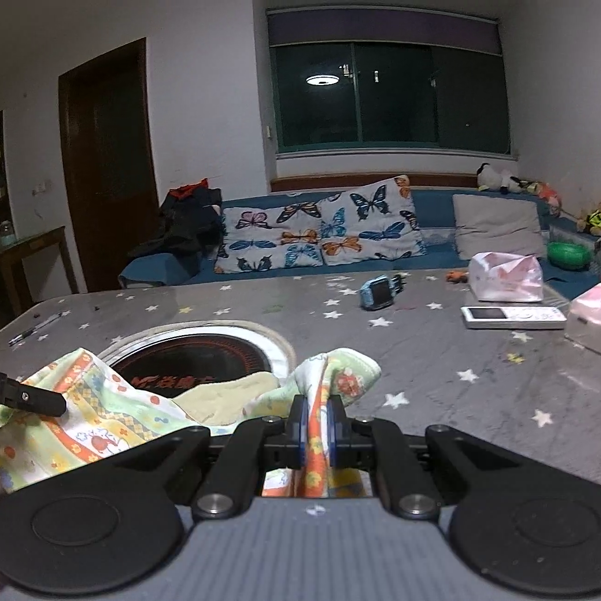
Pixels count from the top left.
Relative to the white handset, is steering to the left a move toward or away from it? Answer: Away from.
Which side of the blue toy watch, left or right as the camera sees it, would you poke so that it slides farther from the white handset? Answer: Right.
